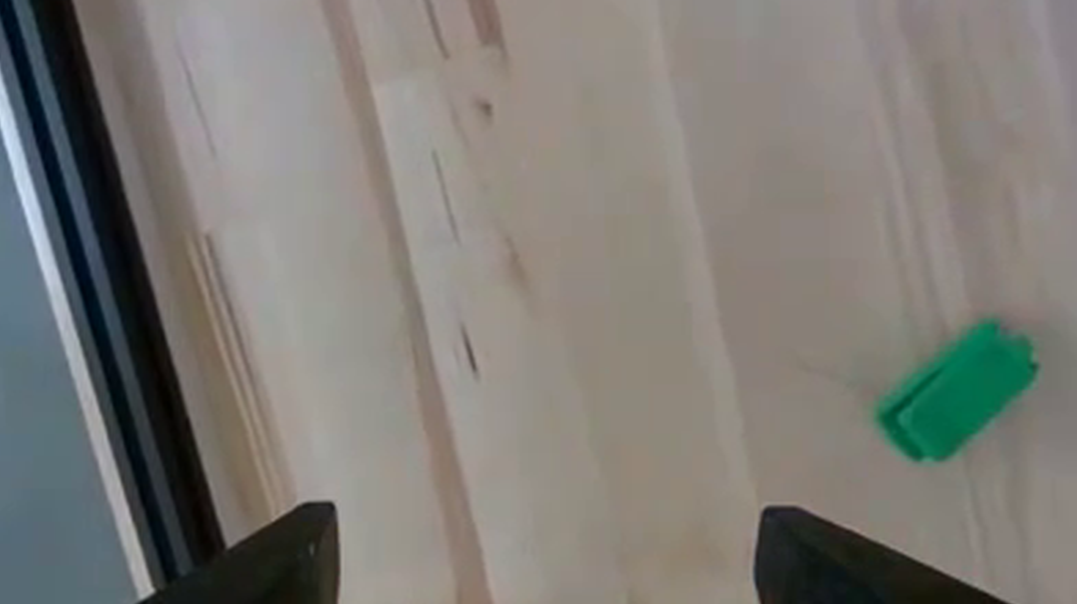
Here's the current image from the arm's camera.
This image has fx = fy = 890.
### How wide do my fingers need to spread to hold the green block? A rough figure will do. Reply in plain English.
Around 2 cm, I'd say.

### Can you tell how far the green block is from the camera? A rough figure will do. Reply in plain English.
22 cm from the camera.

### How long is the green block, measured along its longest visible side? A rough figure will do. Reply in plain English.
4 cm or so.

